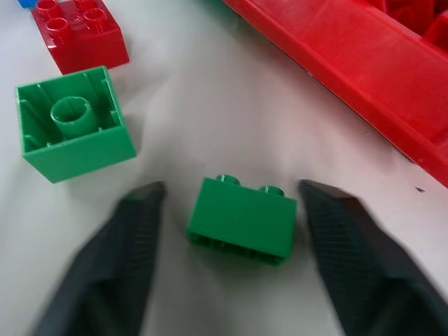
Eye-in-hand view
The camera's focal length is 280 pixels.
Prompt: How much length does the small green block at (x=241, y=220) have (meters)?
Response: ~0.032 meters

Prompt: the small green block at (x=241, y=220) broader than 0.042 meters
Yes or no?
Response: No

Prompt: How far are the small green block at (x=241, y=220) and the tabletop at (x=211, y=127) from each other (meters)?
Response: ~0.051 meters

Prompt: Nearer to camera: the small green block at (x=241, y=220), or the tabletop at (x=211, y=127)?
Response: The small green block

